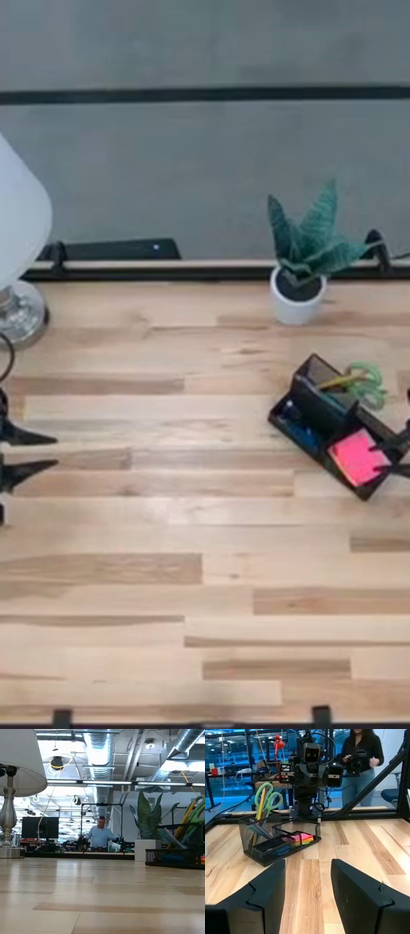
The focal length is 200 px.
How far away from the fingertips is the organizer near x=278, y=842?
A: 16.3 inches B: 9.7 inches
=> A
